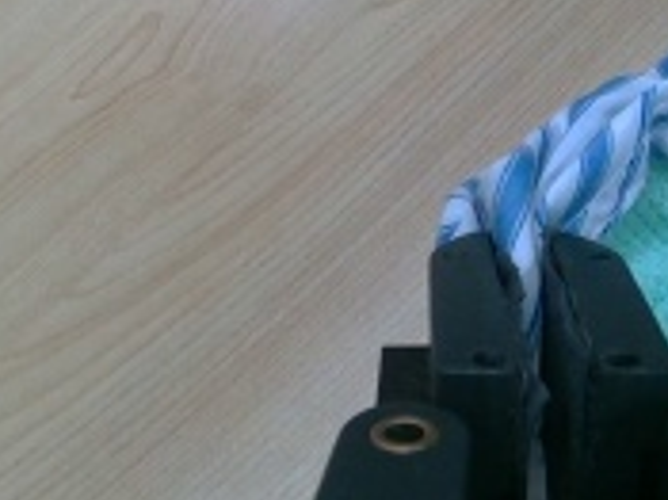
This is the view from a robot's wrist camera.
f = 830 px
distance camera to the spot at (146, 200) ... 230 millimeters
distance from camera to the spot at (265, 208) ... 222 millimeters
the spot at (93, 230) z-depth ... 228 millimeters
